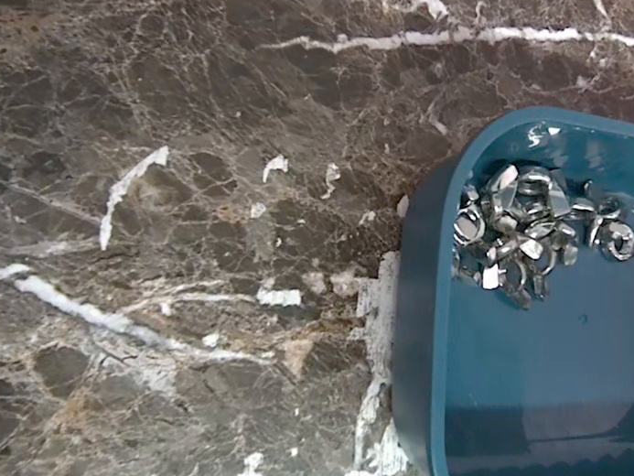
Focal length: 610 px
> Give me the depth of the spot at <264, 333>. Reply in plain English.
From the viewpoint of this photo, the spot at <264, 333> is 26.2 centimeters away.
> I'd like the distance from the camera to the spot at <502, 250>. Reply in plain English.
Seen from the camera, the spot at <502, 250> lies at a depth of 27.7 centimeters.
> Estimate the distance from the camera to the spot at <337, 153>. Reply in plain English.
The range from the camera to the spot at <337, 153> is 27.2 centimeters.
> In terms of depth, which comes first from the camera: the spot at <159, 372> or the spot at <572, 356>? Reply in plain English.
Between the spot at <159, 372> and the spot at <572, 356>, the lens is nearest to the spot at <159, 372>.
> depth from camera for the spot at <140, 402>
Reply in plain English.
The spot at <140, 402> lies at roughly 24.9 centimeters from the camera.
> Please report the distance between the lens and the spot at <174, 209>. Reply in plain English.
Looking through the camera, the spot at <174, 209> is about 25.4 centimeters away.
